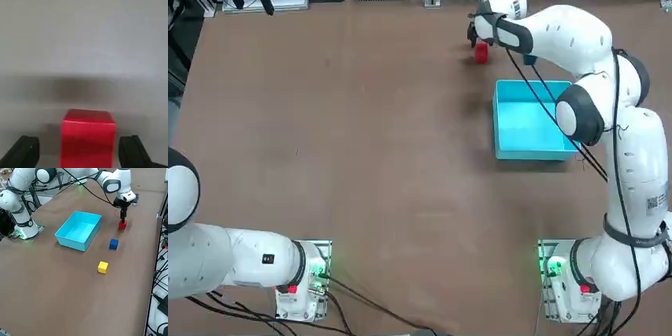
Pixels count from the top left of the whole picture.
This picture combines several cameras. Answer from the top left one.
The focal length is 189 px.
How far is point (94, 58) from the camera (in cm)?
21.5
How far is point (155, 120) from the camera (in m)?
0.218
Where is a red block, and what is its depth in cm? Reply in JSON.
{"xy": [88, 141], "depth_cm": 17.1}
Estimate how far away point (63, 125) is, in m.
0.170
